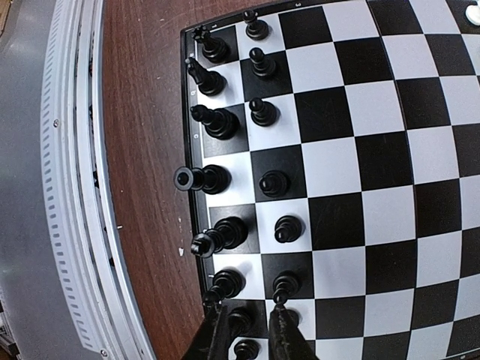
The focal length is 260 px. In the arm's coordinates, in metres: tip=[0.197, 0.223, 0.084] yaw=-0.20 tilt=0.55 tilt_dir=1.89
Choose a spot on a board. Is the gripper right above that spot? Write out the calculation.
Board: pixel (373, 88)
Where the gripper would land: (275, 273)
Gap right in the picture: about 0.064 m
Gap up in the picture: about 0.109 m
Picture right, in the arm's axes = (cos(yaw), sin(yaw)) = (cos(-0.20), sin(-0.20)) = (0.980, -0.199)
Picture up, in the arm's axes = (-sin(yaw), cos(yaw)) = (0.199, 0.980)
Move = gap right * picture right + gap up * picture up = 0.064 * (0.980, -0.199) + 0.109 * (0.199, 0.980) = (0.084, 0.094) m
Goal = tip + move = (0.197, 0.223) + (0.084, 0.094) = (0.281, 0.317) m
Distance to move = sqrt(0.084^2 + 0.094^2) = 0.126 m
Lined up (within 0.02 m)? 0.126 >= 0.02, so no
